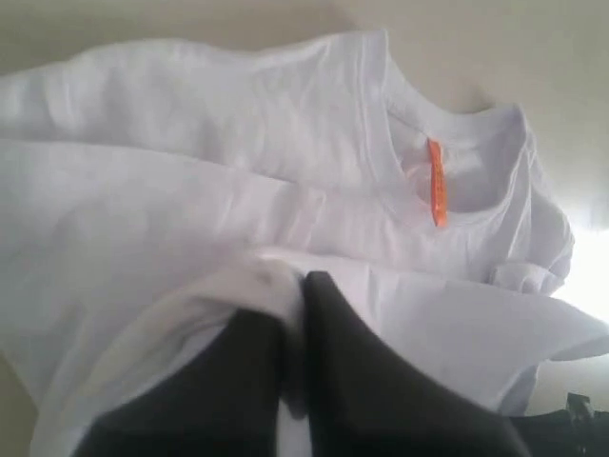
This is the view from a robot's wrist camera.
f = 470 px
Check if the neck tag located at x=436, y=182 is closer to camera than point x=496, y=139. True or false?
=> true
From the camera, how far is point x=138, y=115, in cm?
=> about 16.7 cm
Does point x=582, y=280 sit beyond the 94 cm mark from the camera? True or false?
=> false
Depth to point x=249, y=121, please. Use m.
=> about 0.198 m
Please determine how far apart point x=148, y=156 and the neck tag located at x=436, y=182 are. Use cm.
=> about 17.5 cm
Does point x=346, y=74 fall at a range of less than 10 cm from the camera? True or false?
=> false
